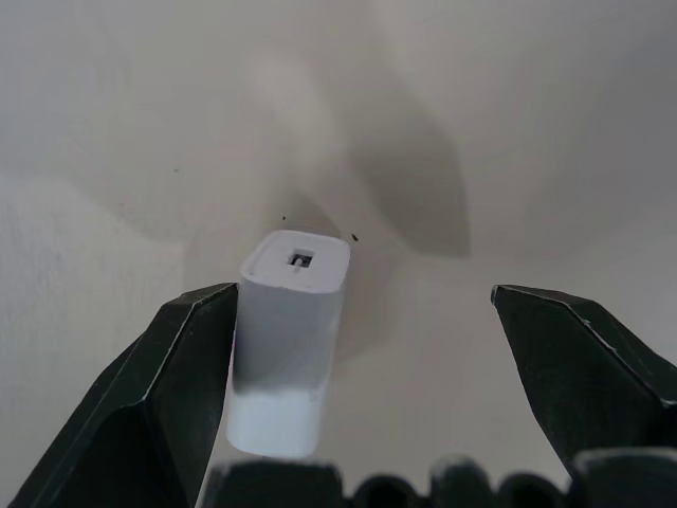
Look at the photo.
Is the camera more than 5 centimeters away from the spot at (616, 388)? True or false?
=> true
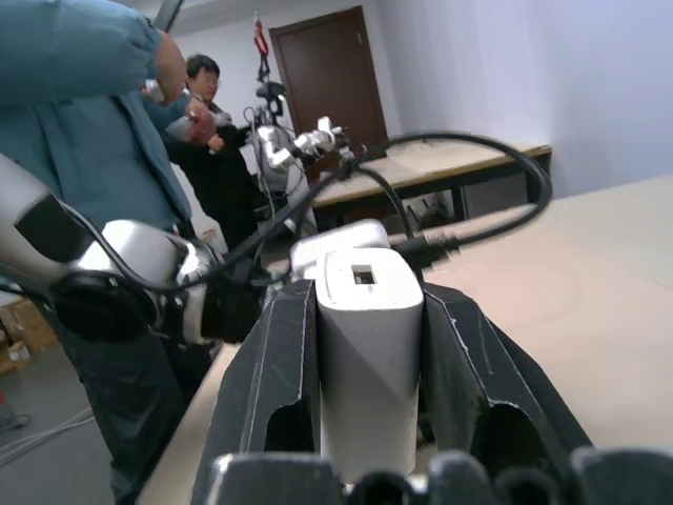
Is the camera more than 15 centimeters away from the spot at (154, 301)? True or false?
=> true
